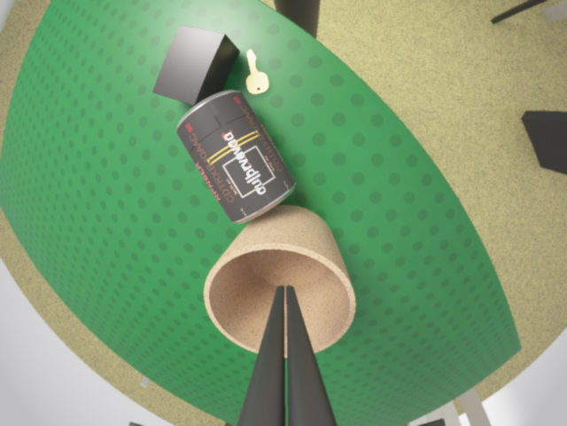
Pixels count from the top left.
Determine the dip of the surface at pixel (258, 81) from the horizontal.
0°
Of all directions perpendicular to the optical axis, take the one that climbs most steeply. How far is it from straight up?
71°
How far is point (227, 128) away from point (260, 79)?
3.5 inches
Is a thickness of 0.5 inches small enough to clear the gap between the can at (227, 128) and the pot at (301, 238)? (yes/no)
No
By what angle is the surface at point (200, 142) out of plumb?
76°
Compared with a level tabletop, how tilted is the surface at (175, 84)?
0°
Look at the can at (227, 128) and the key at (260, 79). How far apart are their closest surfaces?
0.6 inches
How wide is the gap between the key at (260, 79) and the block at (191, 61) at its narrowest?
0.4 inches
